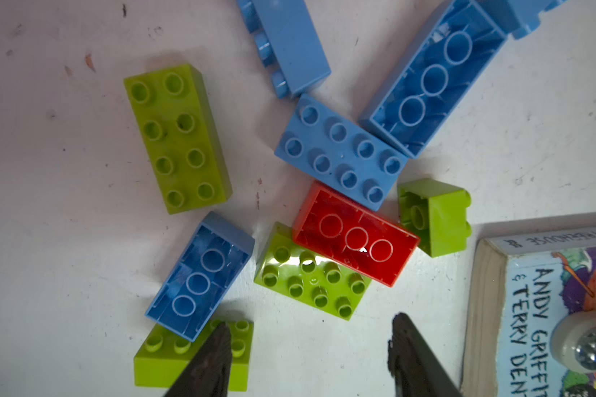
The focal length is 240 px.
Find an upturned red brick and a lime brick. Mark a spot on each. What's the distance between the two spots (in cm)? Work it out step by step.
Upturned red brick: at (355, 233), depth ≈ 13.5 cm
Lime brick: at (167, 359), depth ≈ 13.6 cm
Difference across the image ≈ 12.4 cm
Depth difference = 13.6 - 13.5 = 0.1 cm
Total distance = √(difference across the image² + depth difference²) = √(12.4² + 0.1²) = 12.4 cm
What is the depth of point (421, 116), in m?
0.118
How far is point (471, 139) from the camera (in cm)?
14.5
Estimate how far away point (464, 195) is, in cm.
12.1
